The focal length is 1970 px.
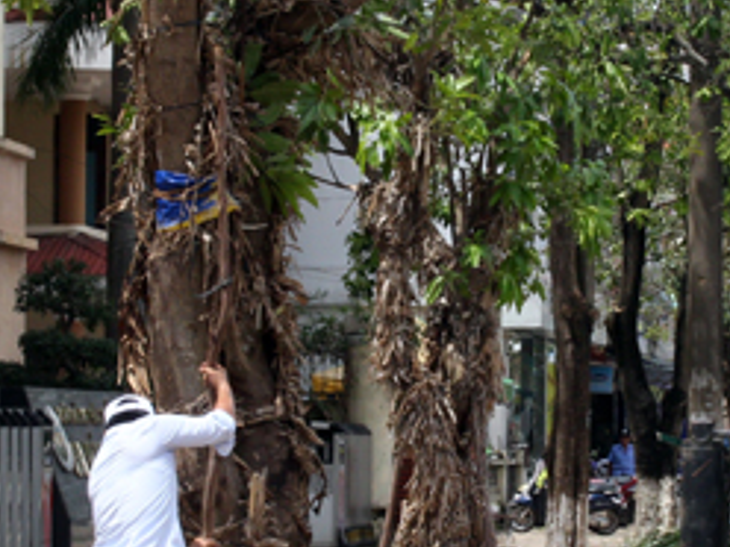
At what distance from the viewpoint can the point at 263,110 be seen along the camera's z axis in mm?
8500

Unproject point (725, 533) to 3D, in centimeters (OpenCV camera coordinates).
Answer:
(156, 113, 845)

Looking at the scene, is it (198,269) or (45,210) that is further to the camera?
(45,210)

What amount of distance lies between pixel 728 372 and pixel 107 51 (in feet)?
39.9

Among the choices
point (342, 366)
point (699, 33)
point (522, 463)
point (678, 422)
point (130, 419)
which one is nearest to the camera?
point (130, 419)

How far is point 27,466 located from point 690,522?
40.8 ft

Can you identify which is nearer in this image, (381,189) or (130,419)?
(130,419)

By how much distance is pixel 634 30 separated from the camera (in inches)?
713

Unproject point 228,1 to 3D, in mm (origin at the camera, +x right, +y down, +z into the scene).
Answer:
(-586, -1173, 8608)

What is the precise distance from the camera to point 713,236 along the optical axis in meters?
19.8

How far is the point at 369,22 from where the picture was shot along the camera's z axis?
342 inches

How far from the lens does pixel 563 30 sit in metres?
13.5

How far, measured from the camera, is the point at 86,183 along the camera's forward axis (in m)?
38.0

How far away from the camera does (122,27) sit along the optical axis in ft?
29.4

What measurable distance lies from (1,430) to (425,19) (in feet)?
30.1

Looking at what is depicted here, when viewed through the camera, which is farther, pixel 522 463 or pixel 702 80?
pixel 522 463

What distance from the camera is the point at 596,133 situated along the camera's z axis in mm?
14019

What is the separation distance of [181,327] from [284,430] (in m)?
0.64

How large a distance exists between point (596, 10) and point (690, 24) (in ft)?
10.1

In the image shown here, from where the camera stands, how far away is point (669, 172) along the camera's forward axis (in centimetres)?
2322

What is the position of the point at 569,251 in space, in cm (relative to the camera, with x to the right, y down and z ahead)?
(186, -20, 1785)

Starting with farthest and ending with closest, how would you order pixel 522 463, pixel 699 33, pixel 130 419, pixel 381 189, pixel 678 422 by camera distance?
pixel 522 463 > pixel 678 422 > pixel 699 33 > pixel 381 189 > pixel 130 419

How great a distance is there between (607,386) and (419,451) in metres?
43.8
